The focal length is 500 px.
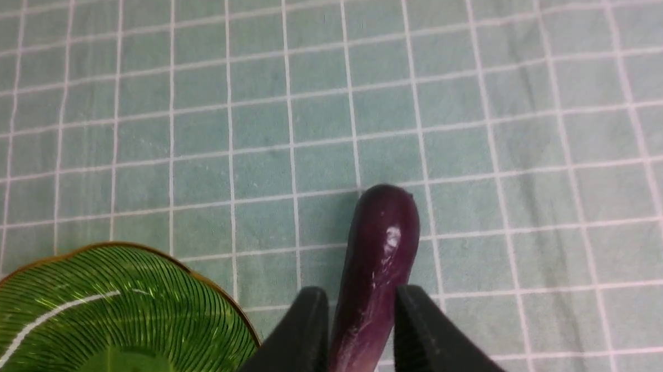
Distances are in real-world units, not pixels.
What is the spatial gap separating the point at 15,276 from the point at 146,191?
9.9 cm

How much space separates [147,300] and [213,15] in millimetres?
224

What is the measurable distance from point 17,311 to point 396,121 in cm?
28.6

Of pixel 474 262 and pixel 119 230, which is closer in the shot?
pixel 474 262

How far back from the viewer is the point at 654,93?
32.2cm

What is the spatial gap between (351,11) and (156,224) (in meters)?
0.214

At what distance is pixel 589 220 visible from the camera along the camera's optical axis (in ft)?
1.019

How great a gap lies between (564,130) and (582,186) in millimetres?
39

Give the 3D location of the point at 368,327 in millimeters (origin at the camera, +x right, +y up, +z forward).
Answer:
(21, -82, 291)

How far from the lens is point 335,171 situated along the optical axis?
353 mm

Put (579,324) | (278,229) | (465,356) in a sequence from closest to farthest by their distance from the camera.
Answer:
(465,356)
(579,324)
(278,229)

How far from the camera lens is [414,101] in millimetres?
354

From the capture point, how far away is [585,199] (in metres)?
0.314

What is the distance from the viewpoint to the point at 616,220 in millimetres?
308

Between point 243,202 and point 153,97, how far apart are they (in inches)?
4.60

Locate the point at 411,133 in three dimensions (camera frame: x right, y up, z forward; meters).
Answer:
(0.056, 0.036, 0.349)

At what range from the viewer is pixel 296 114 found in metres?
0.370

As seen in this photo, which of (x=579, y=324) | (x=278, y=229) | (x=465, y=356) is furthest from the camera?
(x=278, y=229)

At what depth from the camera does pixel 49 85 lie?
1.382ft

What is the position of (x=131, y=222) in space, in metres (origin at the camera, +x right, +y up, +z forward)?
(-0.147, -0.027, 0.376)

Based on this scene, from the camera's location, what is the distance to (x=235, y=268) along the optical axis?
13.81 inches

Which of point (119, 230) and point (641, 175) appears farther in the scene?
point (119, 230)

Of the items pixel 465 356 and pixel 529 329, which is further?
pixel 529 329
